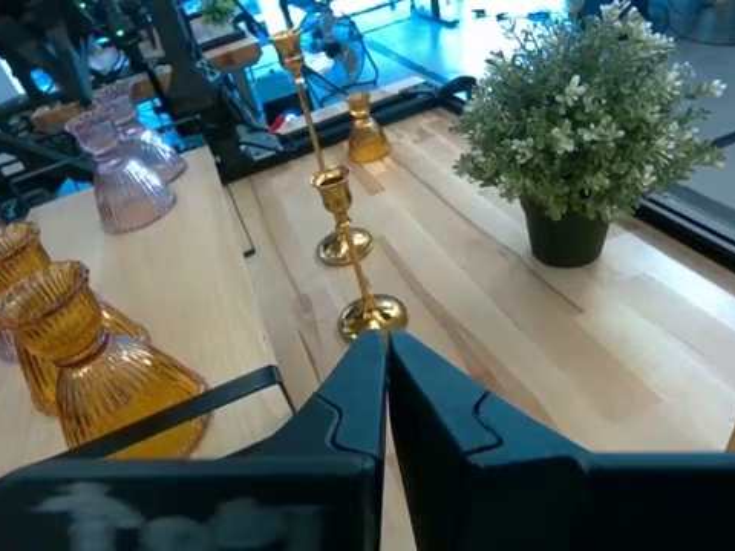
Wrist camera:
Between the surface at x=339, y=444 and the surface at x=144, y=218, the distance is 0.41 m.
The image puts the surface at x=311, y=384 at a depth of 0.44 m.
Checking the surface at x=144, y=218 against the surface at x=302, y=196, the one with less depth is the surface at x=144, y=218.
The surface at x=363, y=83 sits 3.60 m from the camera.
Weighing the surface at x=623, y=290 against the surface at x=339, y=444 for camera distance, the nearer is the surface at x=339, y=444.
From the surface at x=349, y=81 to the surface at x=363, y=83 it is 0.10 m.
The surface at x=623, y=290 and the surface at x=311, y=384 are 0.29 m apart.
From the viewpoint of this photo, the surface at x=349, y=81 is 3.59 m away.
